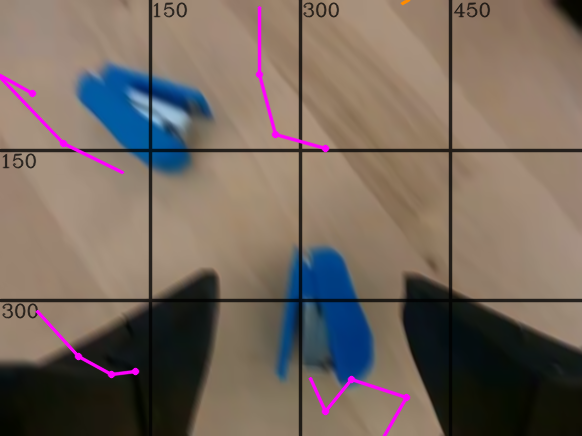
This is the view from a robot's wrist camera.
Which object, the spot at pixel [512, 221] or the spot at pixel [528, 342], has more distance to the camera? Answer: the spot at pixel [512, 221]
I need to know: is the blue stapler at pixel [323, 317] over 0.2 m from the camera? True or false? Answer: false
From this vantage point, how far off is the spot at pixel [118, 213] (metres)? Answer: 0.131 m
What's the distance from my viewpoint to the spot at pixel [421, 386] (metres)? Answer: 0.124 m
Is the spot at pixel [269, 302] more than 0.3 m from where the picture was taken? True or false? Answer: false
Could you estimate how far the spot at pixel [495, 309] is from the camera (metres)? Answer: 0.127 m
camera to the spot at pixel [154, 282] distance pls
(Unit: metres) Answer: 0.128 m
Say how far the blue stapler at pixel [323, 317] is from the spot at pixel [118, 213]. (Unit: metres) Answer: 0.077 m
